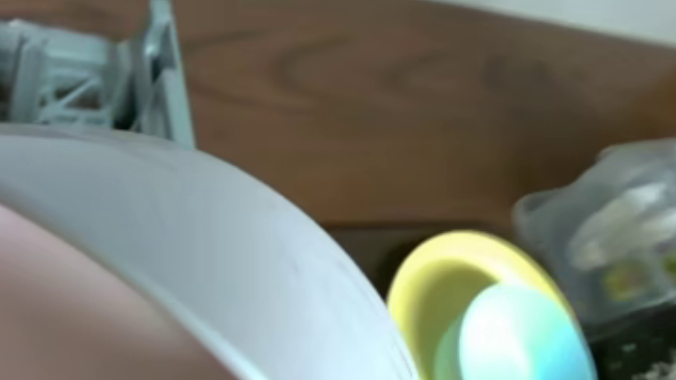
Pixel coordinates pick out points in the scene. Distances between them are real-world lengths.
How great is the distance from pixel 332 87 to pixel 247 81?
0.072 metres

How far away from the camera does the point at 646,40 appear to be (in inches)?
33.68

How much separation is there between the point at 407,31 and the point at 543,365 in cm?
32.9

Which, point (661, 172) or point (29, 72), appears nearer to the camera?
point (29, 72)

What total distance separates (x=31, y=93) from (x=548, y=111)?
48.2 cm

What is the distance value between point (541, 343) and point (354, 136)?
21.1 cm

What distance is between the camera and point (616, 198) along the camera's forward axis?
1.820ft

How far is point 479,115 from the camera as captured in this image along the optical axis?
1.878ft

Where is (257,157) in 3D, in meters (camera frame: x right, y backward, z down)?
(-0.053, -0.430, -0.022)

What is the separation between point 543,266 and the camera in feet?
1.657

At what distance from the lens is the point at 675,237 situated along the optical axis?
60.8cm

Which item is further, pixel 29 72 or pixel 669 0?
pixel 669 0

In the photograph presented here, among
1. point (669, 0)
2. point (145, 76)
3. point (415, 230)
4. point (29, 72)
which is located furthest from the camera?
point (669, 0)

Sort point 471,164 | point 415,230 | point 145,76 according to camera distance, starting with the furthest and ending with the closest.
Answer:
point 471,164
point 415,230
point 145,76

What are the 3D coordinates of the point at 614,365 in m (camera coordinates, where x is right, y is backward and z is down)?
(0.238, -0.493, 0.152)

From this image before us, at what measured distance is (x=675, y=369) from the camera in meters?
0.529

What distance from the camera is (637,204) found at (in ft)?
1.923

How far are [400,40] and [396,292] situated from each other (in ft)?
0.866

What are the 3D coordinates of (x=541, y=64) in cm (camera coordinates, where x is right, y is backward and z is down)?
(23.0, -67.4, -14.2)

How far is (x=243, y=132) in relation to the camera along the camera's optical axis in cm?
43.4

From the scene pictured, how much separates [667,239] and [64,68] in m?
0.560

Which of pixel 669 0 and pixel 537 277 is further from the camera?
pixel 669 0

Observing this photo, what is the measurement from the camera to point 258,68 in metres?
0.468
